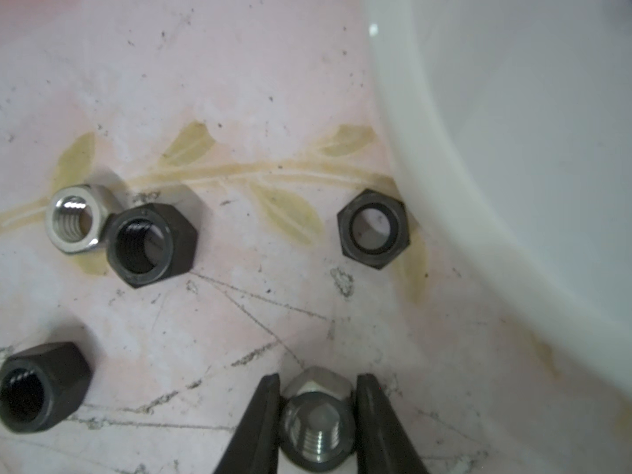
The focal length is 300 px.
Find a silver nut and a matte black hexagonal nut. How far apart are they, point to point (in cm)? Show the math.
Silver nut: pixel (83, 207), depth ≈ 10.3 cm
Matte black hexagonal nut: pixel (376, 254), depth ≈ 8.8 cm
Offset in the image plane ≈ 10.0 cm
Depth offset = 10.3 − 8.8 = 1.5 cm
Straight-line distance = √(offset in the image plane² + depth offset²) = √(10.0² + 1.5²) = 10.1 cm
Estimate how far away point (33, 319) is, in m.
0.110
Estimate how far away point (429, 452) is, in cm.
9.6
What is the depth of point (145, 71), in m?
0.108
